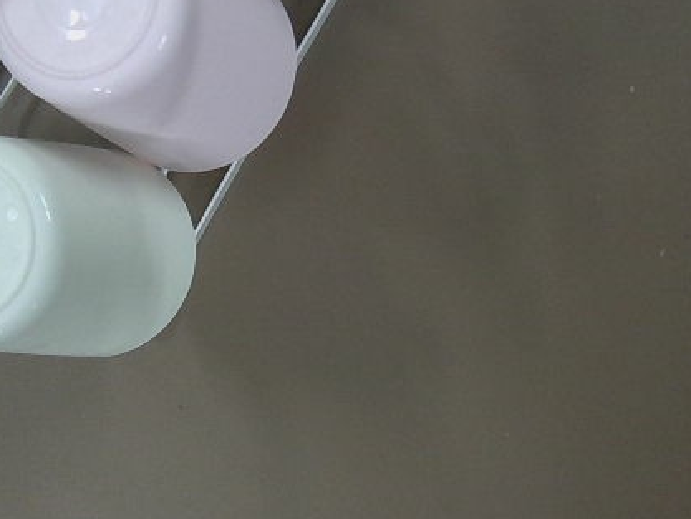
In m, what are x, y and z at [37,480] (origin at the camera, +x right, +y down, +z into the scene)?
(-0.152, 0.109, 0.370)

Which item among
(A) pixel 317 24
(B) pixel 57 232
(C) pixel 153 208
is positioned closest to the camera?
(B) pixel 57 232

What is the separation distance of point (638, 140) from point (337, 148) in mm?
134

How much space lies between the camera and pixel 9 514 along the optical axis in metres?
0.37

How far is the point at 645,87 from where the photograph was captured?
13.72 inches

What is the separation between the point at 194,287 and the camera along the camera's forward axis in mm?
361

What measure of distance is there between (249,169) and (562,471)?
0.20m

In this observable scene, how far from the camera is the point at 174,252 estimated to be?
25.8cm

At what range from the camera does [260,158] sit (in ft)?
1.17

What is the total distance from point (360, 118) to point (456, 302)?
9.5 cm

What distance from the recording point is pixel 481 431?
360 mm

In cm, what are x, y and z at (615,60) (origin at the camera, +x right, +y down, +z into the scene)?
(11.8, -8.7, 34.8)

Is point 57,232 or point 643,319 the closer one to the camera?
point 57,232

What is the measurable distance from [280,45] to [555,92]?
0.491ft

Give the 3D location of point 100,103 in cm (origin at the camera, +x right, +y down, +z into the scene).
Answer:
(-6.4, -4.1, 20.1)

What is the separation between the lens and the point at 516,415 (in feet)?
1.18

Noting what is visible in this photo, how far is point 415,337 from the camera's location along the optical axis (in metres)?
0.36

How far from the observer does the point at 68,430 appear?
0.37 metres

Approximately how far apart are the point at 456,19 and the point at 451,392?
0.17 meters

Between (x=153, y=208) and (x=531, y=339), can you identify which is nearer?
(x=153, y=208)

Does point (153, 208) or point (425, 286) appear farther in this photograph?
point (425, 286)

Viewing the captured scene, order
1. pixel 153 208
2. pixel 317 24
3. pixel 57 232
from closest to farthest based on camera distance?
pixel 57 232, pixel 153 208, pixel 317 24

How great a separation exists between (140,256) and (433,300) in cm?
16.1
